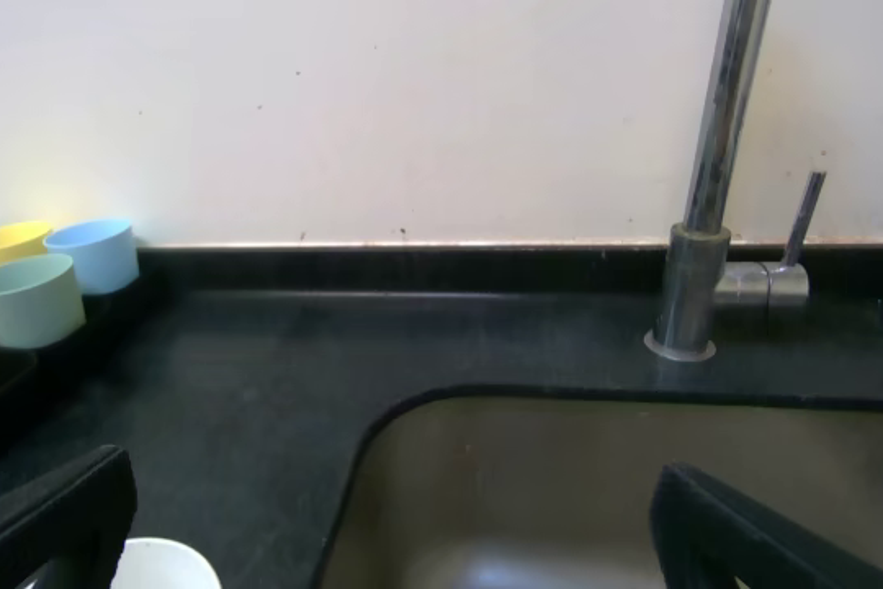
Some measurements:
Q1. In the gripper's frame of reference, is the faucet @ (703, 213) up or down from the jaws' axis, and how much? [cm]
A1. down: 4.1 cm

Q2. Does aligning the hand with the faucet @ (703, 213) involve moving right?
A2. yes

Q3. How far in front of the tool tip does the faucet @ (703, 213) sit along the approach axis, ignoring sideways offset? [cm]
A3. 26.3 cm

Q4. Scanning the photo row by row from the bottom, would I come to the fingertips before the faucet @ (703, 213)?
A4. yes

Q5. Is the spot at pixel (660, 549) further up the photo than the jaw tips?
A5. no

